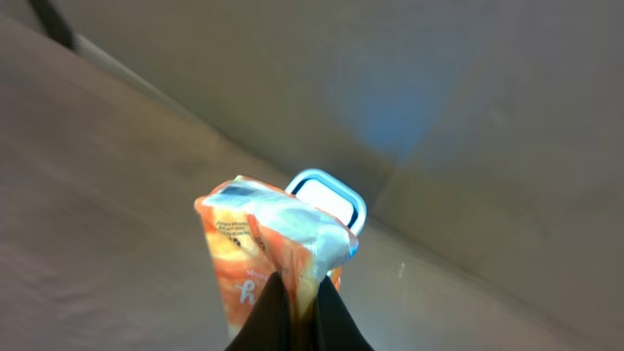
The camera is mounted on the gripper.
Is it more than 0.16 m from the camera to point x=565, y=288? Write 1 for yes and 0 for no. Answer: 1
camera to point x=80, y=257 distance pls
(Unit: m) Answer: 0.355 m.
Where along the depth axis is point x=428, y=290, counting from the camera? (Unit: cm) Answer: 38.2 cm.
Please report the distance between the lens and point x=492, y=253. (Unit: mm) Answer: 352 mm.
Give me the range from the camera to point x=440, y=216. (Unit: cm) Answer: 35.7 cm.
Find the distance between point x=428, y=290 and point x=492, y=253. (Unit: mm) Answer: 85 mm.
